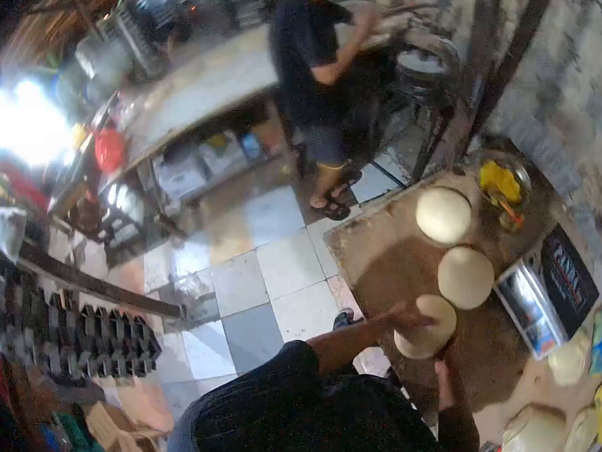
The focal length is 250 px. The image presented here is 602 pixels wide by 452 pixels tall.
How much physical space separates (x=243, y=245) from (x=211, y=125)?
843mm

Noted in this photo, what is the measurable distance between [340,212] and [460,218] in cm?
102.3

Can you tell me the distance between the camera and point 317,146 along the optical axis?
1.634 meters

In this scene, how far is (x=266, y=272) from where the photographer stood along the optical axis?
161.4 cm

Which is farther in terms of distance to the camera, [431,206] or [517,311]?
[431,206]

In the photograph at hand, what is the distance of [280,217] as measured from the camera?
1718 millimetres

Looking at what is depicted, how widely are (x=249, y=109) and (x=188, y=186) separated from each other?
0.701 m

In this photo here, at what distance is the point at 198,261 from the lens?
1.768 m

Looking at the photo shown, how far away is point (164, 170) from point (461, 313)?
6.000ft

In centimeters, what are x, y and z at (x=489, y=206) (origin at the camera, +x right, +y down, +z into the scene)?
(59.4, -5.6, 62.0)

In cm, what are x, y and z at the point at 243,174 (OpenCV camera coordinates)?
(-41.9, -36.1, 171.4)

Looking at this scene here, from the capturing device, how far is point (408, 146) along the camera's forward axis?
160.5 centimetres

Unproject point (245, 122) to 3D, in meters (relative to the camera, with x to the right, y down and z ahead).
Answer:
(-0.379, -0.668, 1.498)

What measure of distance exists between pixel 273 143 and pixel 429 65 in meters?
1.096

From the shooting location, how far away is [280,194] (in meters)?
1.772

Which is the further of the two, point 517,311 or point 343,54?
point 343,54

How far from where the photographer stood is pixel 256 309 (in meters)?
1.545

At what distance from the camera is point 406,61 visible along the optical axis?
105.5 centimetres

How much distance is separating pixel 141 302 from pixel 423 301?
209.1 centimetres

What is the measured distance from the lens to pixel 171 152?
1.491 m

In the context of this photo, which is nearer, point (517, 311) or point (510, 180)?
point (517, 311)
